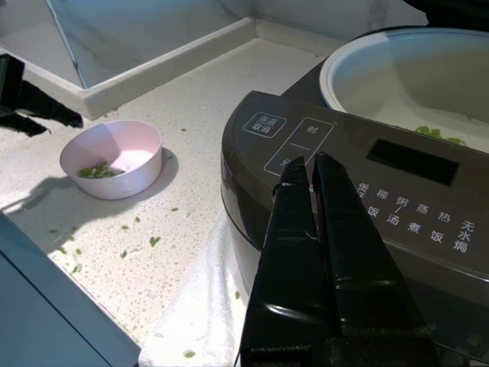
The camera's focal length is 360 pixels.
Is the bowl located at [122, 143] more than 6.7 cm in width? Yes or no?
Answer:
yes
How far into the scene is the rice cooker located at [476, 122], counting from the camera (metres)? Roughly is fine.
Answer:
0.40 m
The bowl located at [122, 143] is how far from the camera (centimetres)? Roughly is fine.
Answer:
49 cm
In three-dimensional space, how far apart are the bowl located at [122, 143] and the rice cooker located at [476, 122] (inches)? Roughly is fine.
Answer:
18 in
